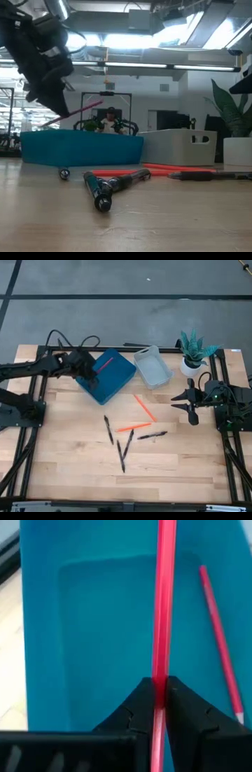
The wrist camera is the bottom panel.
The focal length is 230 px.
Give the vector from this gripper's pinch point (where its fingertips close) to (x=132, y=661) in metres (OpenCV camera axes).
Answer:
(-0.010, -0.005, 0.106)

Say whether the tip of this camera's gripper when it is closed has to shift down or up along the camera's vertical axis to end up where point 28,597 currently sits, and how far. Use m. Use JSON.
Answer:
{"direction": "up", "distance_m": 0.054}

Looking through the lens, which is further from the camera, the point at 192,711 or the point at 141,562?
the point at 141,562

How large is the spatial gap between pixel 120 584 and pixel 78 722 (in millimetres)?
143

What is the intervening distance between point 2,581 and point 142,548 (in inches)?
5.91

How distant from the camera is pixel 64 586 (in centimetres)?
23.4

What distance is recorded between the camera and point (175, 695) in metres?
0.08

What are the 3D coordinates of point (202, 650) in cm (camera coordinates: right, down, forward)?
(7.7, 0.5, 22.2)

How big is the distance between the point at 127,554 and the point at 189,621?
10.1 centimetres

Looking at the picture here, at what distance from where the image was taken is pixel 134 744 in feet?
0.11

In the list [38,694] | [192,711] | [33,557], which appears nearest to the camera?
[192,711]

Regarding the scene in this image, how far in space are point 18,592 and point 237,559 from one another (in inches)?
8.40

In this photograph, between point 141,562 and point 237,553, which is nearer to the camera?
point 237,553

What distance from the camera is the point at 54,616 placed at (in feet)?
0.71

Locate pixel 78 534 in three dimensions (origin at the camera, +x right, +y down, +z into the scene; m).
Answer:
(-0.047, -0.109, 0.226)

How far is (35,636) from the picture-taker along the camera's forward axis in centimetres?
16.3

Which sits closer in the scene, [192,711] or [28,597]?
[192,711]

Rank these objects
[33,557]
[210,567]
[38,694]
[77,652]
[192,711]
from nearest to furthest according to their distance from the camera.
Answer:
[192,711]
[38,694]
[33,557]
[77,652]
[210,567]

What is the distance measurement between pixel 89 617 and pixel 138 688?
0.15 meters

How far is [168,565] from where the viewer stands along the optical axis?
90 millimetres

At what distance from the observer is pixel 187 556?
25.6cm

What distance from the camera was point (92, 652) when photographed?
0.21 meters

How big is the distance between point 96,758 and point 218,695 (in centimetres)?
19.9

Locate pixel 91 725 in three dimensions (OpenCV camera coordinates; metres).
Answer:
(-0.029, 0.067, 0.193)

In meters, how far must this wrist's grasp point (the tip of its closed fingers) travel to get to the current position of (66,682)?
0.12

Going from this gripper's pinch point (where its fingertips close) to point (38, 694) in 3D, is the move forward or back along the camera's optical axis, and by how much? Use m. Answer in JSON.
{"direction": "forward", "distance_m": 0.042}

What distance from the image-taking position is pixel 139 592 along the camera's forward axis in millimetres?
240
